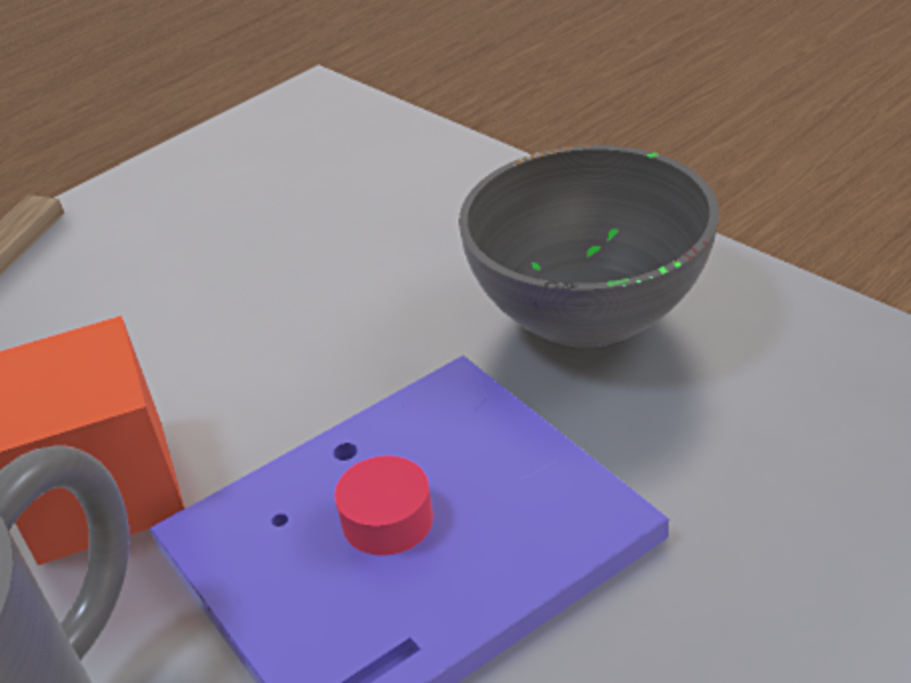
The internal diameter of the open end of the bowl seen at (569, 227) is 76 millimetres.
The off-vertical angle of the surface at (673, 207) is 18°.
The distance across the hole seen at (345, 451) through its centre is 8 millimetres.
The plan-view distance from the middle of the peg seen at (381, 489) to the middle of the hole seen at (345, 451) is 32 millimetres.
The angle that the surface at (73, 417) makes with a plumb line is 89°.
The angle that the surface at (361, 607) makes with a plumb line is 90°.
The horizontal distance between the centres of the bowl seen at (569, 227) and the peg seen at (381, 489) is 116 millimetres.
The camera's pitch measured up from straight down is 51°.
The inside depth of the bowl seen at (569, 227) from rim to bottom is 37 millimetres.
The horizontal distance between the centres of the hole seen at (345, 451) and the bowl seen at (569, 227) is 103 millimetres.
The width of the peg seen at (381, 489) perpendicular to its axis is 26 millimetres.
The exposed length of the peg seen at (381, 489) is 13 millimetres.
